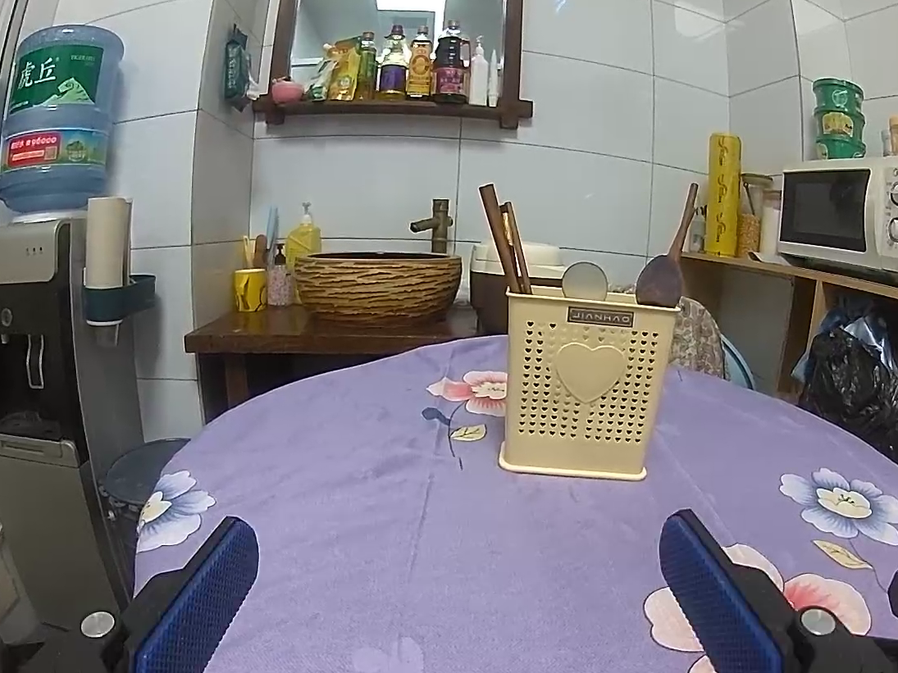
If I flick the microwave at (846, 211) sideways toward whichever left-or-right border of the image is farthest, does it go right or left?
left
Suppose a fan blew on the microwave at (846, 211) from the side that faces the centre of the picture. Which way would it get pushed, right or left?
right
Splitting the photo down the middle, which half would be safe to throw away if the cream perforated utensil holder at (586, 366) is needed, left or right?
left
